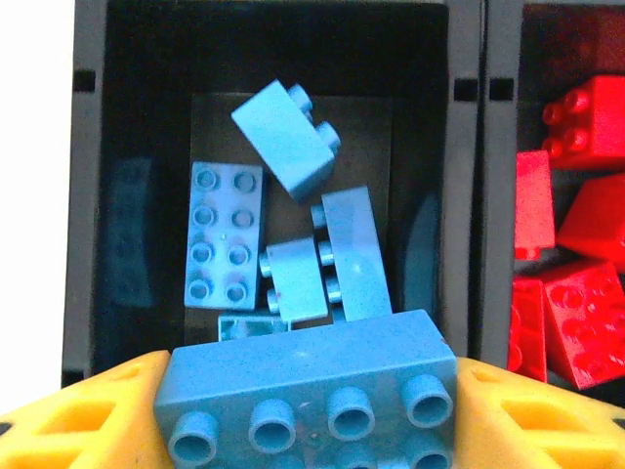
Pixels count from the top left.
1. Which way should the wrist shift in the image, left or right, to go from hovering above the small blue lego at 358,287 to hovering above the long blue lego at 227,191?
A: right
B: left
B
2. Using column numbers that increase to the right, is the column of the blue brick at 344,395 the bigger number compared with the long blue lego at 227,191?
A: yes
B: no
A
3. Switching sharp focus from the blue brick at 344,395 to the small blue lego at 358,287, should the focus distance move farther or nearer?
A: farther
B: nearer
A
4. Would the blue brick at 344,395 need a longer hook than the small blue lego at 358,287 to pull it in to the camera?
A: no
B: yes
A
